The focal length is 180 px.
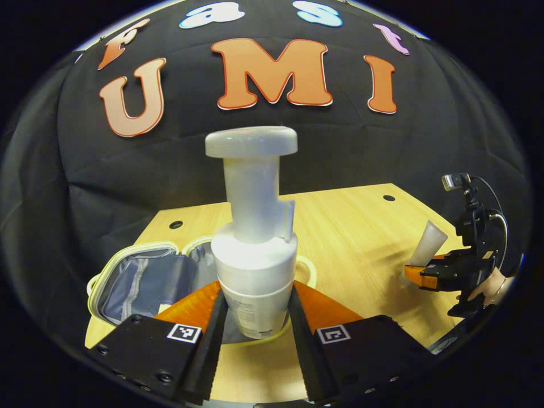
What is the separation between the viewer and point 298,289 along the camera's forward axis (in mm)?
120

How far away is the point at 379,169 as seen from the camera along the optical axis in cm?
73.1

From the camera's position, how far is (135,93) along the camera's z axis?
35.3 cm

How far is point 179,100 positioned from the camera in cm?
42.5

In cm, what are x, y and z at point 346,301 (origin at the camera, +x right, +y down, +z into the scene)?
(16.2, 23.0, 30.9)

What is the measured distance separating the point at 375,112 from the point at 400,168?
0.359m

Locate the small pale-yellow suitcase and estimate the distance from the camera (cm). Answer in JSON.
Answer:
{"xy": [146, 277], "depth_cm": 33.5}

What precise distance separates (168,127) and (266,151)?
59.8cm

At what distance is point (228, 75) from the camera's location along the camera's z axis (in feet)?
1.332

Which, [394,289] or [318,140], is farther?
[318,140]

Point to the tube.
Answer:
(428, 243)

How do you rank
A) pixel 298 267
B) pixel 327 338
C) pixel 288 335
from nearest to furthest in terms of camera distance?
pixel 327 338 → pixel 288 335 → pixel 298 267

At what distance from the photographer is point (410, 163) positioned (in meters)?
0.715

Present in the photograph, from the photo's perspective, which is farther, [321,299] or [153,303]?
[153,303]

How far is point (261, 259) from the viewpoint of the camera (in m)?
0.081

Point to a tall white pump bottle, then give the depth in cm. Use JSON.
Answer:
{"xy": [253, 238], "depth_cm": 8.4}

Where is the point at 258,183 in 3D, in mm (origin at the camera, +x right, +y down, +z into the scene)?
(-5, -9, 73)

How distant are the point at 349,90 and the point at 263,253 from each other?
0.700 m

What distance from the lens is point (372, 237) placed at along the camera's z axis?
0.480m

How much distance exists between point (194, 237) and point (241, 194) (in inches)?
21.53
